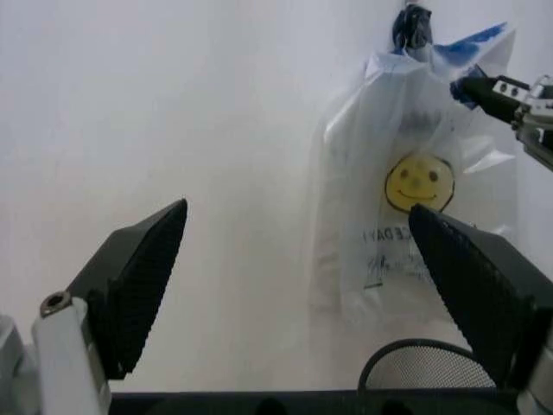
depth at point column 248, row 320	58.5 centimetres
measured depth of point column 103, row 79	47.5 centimetres
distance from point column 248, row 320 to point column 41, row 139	45.8 centimetres
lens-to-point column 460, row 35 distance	47.4 centimetres
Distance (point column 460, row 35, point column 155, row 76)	52.5 centimetres
